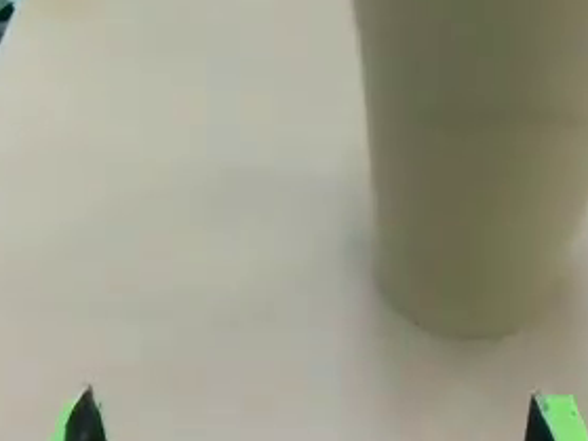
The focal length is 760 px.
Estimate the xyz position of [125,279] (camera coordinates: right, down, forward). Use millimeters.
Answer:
(-65, 23, 289)

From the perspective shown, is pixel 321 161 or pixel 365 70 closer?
pixel 365 70

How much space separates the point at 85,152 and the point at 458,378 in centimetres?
19.0

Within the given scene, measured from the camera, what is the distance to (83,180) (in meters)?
0.323

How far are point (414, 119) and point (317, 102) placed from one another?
159 millimetres

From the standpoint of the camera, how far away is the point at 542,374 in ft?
0.817

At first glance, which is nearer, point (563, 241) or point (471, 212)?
point (471, 212)

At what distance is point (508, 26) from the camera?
14.8 cm

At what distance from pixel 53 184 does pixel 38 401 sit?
105 mm

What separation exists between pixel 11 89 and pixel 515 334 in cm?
26.8

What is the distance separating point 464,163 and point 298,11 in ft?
0.729

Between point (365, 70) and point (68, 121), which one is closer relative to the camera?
point (365, 70)

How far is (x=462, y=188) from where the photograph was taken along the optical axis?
0.649 feet

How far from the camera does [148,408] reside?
0.254 meters

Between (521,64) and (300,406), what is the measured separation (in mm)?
142

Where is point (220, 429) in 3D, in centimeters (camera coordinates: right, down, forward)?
(-2.5, 7.0, 24.8)

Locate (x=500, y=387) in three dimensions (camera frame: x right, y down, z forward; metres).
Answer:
(0.069, 0.057, 0.248)

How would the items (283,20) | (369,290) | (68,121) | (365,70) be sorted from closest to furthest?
1. (365,70)
2. (369,290)
3. (68,121)
4. (283,20)

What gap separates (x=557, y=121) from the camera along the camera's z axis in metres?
0.171

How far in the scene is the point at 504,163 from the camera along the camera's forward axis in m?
0.185

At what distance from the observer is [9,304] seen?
286mm

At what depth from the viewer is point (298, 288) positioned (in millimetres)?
280

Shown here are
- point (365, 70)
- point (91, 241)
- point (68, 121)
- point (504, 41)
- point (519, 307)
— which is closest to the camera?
point (504, 41)
